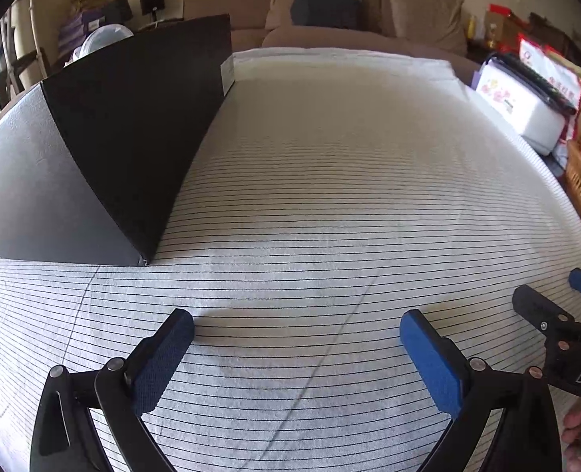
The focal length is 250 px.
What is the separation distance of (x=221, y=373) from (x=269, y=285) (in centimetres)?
5.0

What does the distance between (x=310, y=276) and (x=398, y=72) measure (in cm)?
45.9

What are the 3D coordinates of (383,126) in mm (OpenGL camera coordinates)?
(96, 115, -226)

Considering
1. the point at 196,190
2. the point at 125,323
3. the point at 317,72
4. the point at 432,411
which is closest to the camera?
the point at 432,411

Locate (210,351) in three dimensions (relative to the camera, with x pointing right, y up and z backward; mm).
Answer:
(-38, -54, -102)

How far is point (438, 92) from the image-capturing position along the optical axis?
0.319 meters

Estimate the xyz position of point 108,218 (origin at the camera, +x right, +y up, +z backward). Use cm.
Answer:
(-8.7, 0.9, -9.4)

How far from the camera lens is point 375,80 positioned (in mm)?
323

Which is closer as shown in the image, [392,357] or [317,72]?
[392,357]

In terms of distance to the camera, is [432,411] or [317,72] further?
[317,72]

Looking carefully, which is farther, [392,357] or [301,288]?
[301,288]

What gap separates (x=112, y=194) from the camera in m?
0.090

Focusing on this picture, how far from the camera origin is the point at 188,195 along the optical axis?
0.165 metres

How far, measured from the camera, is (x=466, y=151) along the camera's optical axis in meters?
0.208

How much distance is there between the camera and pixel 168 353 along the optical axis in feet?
0.260

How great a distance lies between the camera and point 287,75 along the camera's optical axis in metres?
0.326

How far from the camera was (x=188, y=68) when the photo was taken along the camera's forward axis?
0.503ft

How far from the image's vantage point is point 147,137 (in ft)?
0.382

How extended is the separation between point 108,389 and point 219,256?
0.094 meters

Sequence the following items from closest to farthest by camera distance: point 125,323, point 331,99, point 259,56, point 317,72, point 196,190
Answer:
point 125,323
point 196,190
point 331,99
point 317,72
point 259,56

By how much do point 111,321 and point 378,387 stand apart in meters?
0.144

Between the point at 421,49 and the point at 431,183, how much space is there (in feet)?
3.787

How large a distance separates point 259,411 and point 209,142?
0.213 m
